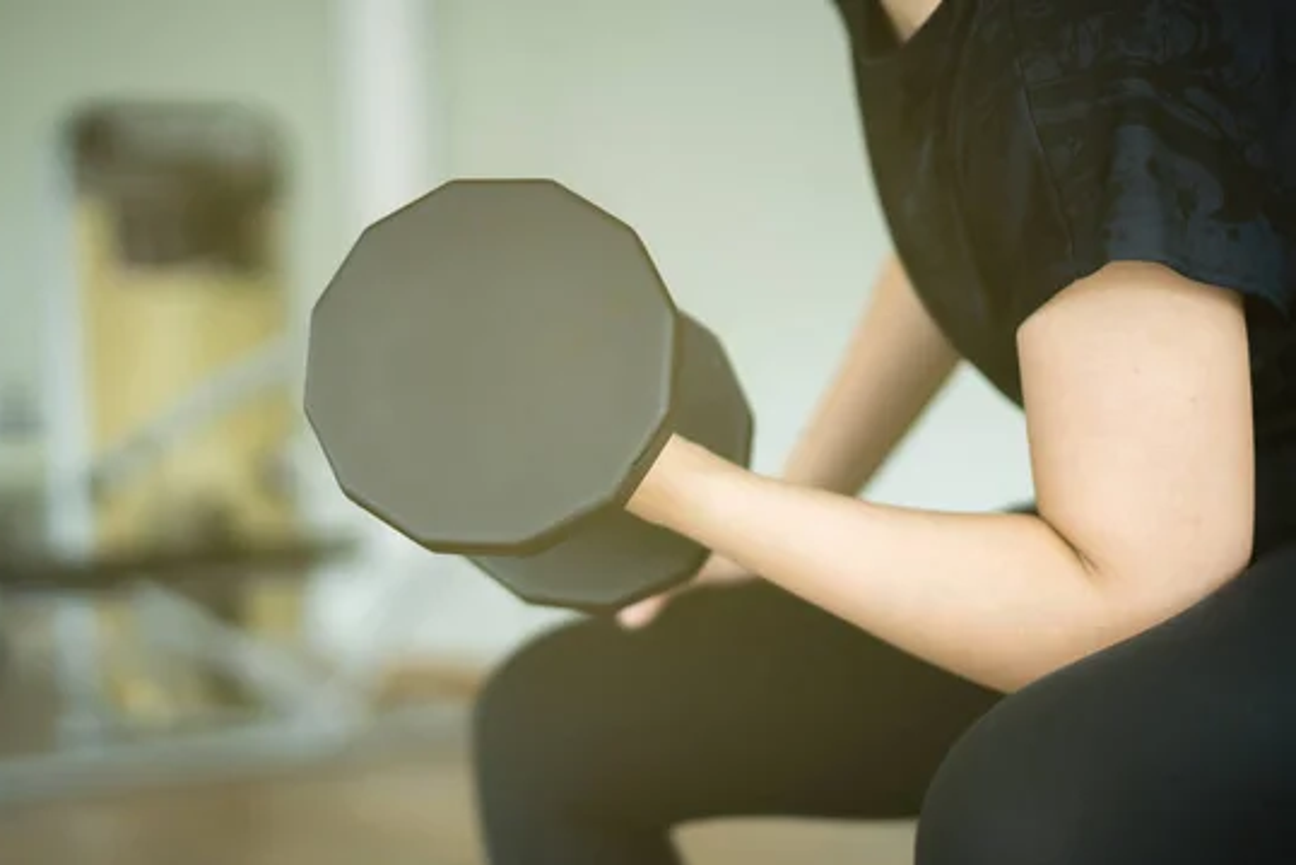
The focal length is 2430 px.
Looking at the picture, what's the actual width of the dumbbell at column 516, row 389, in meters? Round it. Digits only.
0.15
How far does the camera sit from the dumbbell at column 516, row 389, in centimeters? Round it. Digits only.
97
